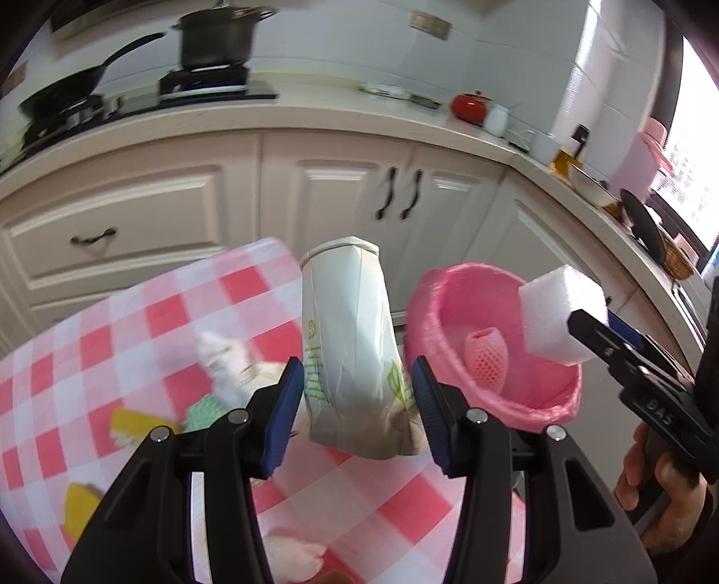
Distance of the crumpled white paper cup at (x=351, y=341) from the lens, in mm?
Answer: 101 millimeters
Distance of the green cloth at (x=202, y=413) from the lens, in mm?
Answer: 185 millimeters
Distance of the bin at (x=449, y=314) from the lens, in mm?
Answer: 412 millimeters
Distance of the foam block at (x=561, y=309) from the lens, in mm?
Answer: 156 millimeters
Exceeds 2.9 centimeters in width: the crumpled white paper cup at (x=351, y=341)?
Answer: yes
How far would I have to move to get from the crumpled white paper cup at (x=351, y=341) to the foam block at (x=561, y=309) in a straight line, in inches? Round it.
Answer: 6 inches
